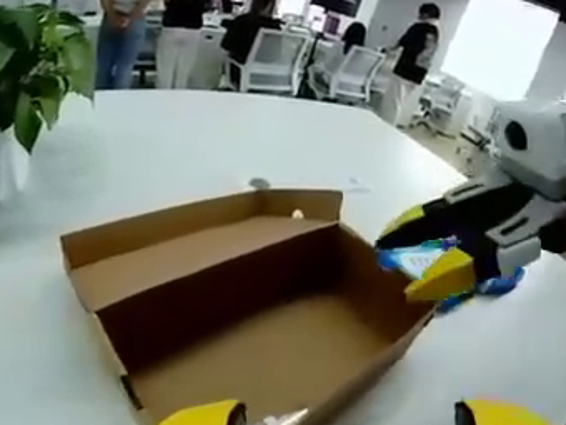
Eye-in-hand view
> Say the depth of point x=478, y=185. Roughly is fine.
26 cm
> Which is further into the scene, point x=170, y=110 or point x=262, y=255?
Point x=170, y=110
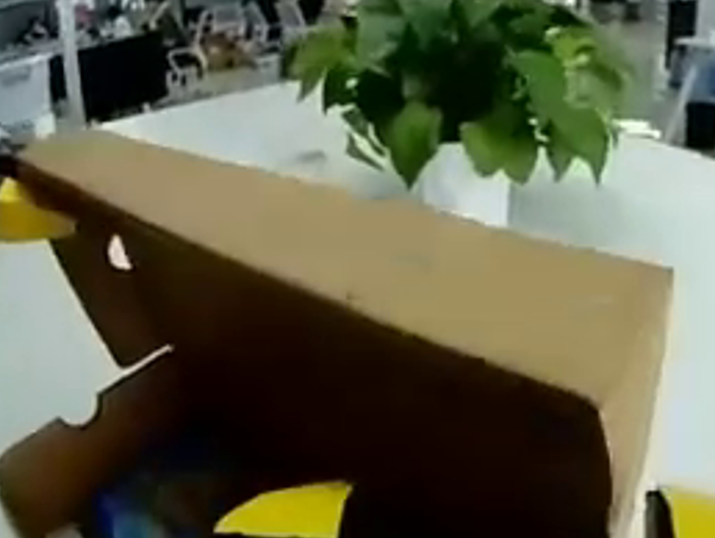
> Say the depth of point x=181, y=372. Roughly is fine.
36 cm
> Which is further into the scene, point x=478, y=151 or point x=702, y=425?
Point x=478, y=151
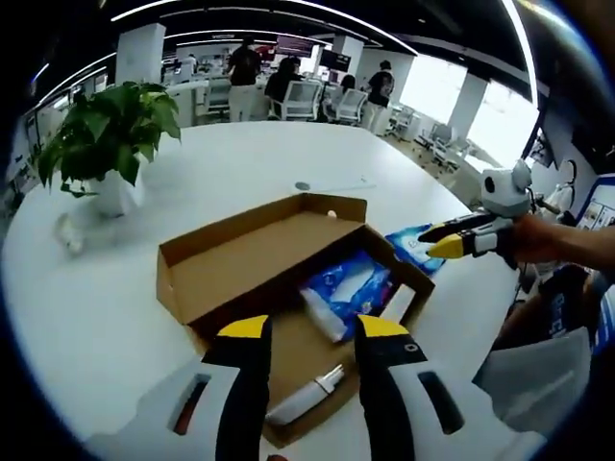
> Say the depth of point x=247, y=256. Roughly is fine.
27 cm
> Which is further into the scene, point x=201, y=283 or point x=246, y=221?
Point x=246, y=221
